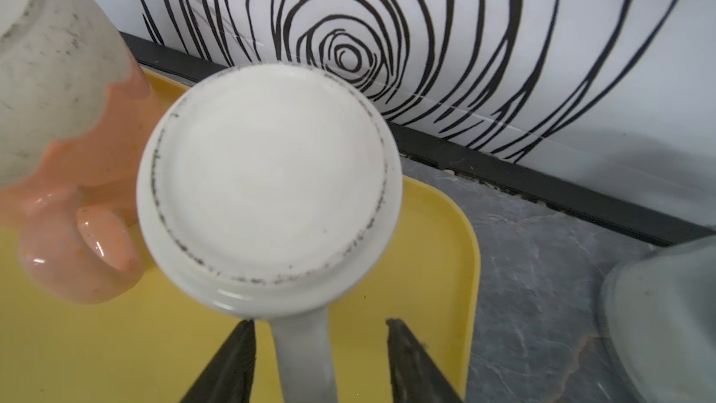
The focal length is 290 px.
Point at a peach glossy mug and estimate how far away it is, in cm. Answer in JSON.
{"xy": [37, 109], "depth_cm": 8.9}
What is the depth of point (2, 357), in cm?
12.6
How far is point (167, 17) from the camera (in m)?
0.22
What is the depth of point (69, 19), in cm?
9.6
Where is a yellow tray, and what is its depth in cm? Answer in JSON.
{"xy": [17, 355], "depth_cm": 12.7}
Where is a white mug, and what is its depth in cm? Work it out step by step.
Pixel: (271, 178)
Endpoints: (137, 195), (373, 264)
Size in the image = √((373 - 137)² + (264 - 195)²) = 246 px
Real size ≈ 6.9 cm
Depth = focal length × real size / size in the image = 290 × 6.9 / 246 = 8.1 cm
